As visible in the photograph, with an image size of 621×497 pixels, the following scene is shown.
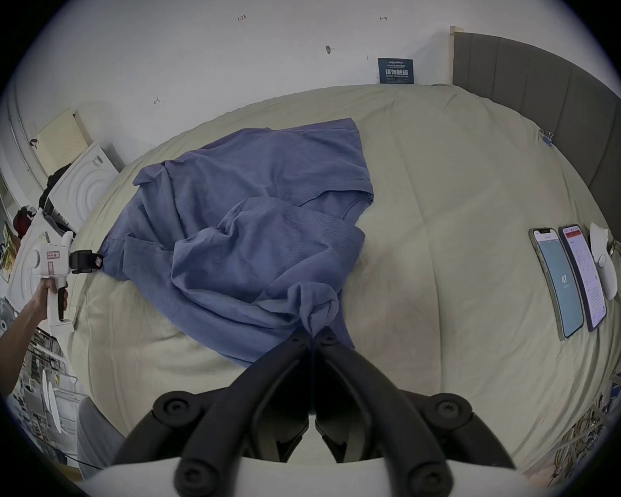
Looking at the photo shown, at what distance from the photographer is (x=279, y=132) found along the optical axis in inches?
10.75

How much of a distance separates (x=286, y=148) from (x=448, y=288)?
0.863 feet

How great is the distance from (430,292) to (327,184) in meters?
0.161

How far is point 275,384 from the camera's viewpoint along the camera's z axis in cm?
6.1

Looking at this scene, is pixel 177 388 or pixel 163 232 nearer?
pixel 177 388

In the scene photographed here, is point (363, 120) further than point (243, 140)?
Yes

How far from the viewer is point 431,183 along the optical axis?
0.685ft

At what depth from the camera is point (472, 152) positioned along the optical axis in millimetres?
226

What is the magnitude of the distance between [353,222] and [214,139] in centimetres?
52.8

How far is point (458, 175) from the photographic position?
0.207 meters

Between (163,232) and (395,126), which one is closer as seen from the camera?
(163,232)

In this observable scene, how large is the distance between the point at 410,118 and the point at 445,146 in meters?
0.125

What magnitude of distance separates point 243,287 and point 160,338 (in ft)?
0.443

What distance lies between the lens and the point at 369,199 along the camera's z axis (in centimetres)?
21.3

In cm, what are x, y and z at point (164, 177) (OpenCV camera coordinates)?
(-24.6, -11.8, 25.7)

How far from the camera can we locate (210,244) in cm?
18.0

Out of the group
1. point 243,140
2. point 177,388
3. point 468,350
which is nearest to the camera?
point 468,350

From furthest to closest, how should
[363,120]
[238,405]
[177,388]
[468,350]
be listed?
[363,120]
[177,388]
[468,350]
[238,405]

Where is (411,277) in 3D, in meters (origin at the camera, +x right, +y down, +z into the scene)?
(0.088, 0.026, 0.157)

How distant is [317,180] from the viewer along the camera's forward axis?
22.6 centimetres

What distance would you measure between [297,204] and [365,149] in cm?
15.4

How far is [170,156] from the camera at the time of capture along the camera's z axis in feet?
1.729

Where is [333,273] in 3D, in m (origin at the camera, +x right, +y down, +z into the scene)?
(0.018, 0.019, 0.150)
